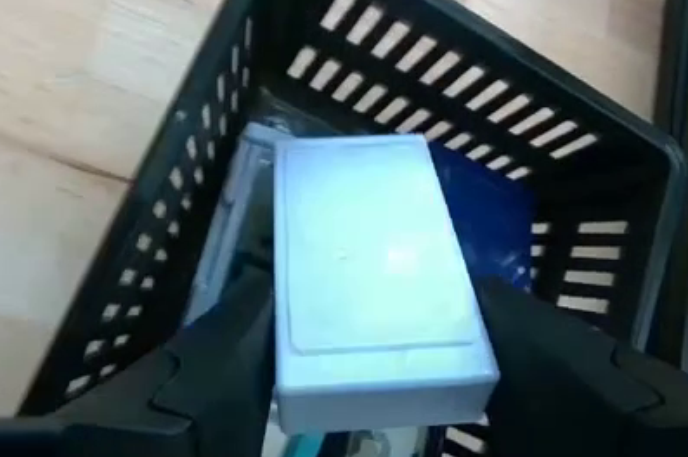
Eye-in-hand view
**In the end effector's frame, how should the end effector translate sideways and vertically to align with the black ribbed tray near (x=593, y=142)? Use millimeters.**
right by 56 millimetres, then up by 21 millimetres

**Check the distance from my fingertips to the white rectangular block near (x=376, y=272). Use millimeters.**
12 millimetres

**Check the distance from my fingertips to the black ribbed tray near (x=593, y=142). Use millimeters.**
74 millimetres

